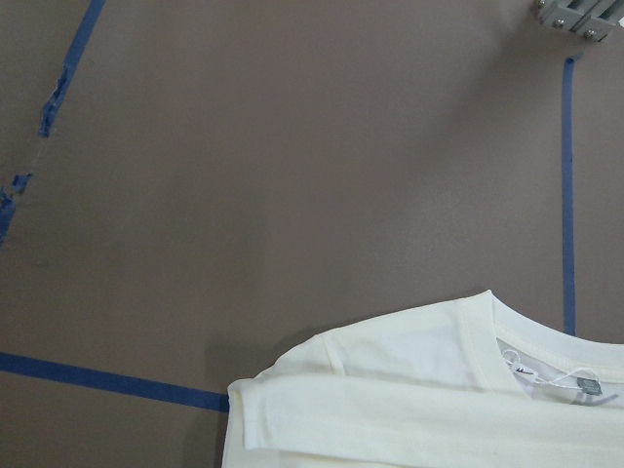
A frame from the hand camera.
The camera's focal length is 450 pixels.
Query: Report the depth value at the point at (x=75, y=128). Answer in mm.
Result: 310 mm.
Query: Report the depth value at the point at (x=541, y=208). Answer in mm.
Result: 365 mm.
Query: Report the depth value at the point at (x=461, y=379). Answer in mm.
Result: 308 mm.
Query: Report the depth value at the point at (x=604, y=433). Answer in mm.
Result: 315 mm.
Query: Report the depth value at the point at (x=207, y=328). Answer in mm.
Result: 287 mm.
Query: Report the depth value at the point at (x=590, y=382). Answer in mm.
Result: 327 mm.
